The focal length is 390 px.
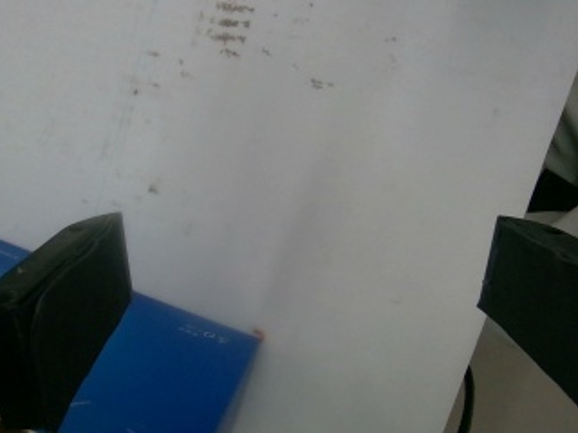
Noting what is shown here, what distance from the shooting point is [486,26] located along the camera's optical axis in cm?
27.2

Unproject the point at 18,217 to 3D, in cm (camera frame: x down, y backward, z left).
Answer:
(0.1, -30.2, 21.8)

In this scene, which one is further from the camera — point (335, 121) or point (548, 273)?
point (335, 121)

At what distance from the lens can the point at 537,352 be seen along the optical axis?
0.263 feet

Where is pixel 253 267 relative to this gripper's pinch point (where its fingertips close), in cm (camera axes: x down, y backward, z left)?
(3.0, -17.4, 2.9)

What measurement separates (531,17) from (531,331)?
0.27 meters

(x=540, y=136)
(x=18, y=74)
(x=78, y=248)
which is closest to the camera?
(x=78, y=248)

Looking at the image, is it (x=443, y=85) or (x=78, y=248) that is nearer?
(x=78, y=248)

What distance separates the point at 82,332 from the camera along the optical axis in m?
0.07

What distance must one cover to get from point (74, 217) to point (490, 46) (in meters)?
0.33

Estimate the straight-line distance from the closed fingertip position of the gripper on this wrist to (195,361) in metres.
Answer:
0.15

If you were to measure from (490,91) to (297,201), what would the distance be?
0.494ft

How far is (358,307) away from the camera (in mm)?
283

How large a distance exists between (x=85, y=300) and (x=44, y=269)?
0.44 inches

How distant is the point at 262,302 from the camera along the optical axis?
28.8 cm

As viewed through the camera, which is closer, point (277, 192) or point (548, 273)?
point (548, 273)

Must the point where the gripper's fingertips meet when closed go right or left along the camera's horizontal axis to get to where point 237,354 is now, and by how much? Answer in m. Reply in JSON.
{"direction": "left", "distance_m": 0.036}

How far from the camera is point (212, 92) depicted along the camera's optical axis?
28.7 cm

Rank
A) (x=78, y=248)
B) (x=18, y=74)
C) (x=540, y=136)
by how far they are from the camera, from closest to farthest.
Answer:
1. (x=78, y=248)
2. (x=540, y=136)
3. (x=18, y=74)

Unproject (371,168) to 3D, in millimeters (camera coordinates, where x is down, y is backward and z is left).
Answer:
(-34, -280, -57)

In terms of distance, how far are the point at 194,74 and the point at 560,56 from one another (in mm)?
251

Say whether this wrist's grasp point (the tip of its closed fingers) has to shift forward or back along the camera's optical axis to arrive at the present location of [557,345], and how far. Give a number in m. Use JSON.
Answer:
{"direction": "back", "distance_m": 0.038}

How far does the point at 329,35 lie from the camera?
11.00 inches

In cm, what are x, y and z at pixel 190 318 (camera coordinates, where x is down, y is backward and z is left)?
(7.4, -28.0, 7.2)

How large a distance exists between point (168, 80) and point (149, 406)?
223 mm

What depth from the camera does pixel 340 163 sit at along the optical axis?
28.1 cm

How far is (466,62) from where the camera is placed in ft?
0.90
